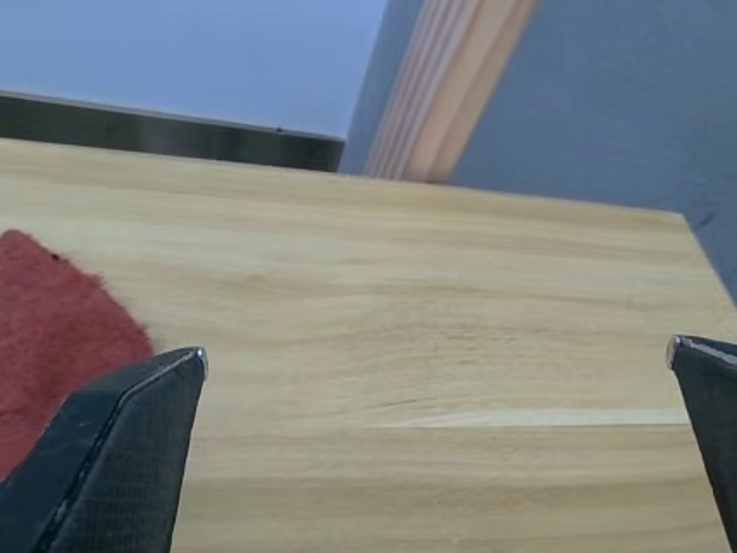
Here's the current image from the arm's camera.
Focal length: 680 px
the spot at (142, 502) camera range - 8 cm.
distance camera to the spot at (152, 548) - 8 cm.
the spot at (730, 431) z distance from camera - 9 cm.
range to the spot at (114, 395) - 8 cm.
viewer distance to the spot at (126, 453) - 7 cm.
the spot at (71, 545) distance from lens - 6 cm.
depth of the spot at (167, 459) - 9 cm.
